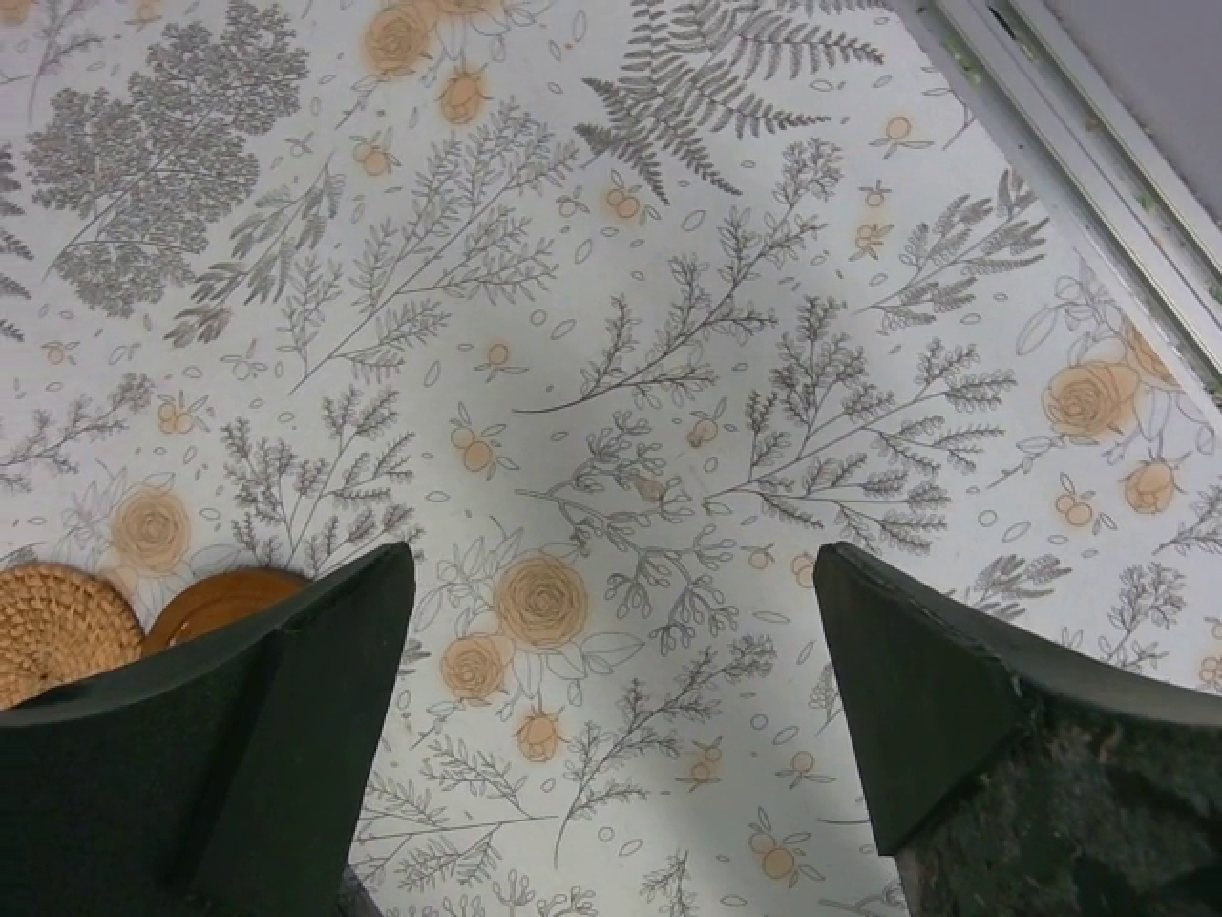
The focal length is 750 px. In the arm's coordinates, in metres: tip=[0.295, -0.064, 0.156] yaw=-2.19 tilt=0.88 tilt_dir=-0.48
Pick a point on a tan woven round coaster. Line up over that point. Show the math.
Tan woven round coaster: at (69, 629)
Going straight down, the gripper lands at: (679, 512)
Error right in the picture: about -0.276 m
Error up in the picture: about -0.056 m
Picture right, in the arm's axes = (cos(yaw), sin(yaw)) = (cos(-2.19), sin(-2.19)) = (-0.580, -0.814)
Picture up, in the arm's axes = (-sin(yaw), cos(yaw)) = (0.814, -0.580)
Move = error right * picture right + error up * picture up = -0.276 * (-0.580, -0.814) + (-0.056) * (0.814, -0.580) = (0.114, 0.257) m
Target = tip + move = (0.295, -0.064) + (0.114, 0.257) = (0.409, 0.193) m
Length of the move = sqrt(0.114^2 + 0.257^2) = 0.281 m
Lined up before the move (within 0.02 m)? 0.281 >= 0.02, so no
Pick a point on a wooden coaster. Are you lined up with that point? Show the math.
Wooden coaster: at (218, 600)
Going straight down, the gripper lands at: (679, 512)
Error right in the picture: about -0.196 m
Error up in the picture: about -0.039 m
Picture right, in the arm's axes = (cos(yaw), sin(yaw)) = (cos(-2.19), sin(-2.19)) = (-0.580, -0.814)
Picture up, in the arm's axes = (-sin(yaw), cos(yaw)) = (0.814, -0.580)
Move = error right * picture right + error up * picture up = -0.196 * (-0.580, -0.814) + (-0.039) * (0.814, -0.580) = (0.082, 0.182) m
Target = tip + move = (0.295, -0.064) + (0.082, 0.182) = (0.377, 0.118) m
Length of the move = sqrt(0.082^2 + 0.182^2) = 0.200 m
Lined up (within 0.02 m)? 0.200 >= 0.02, so no
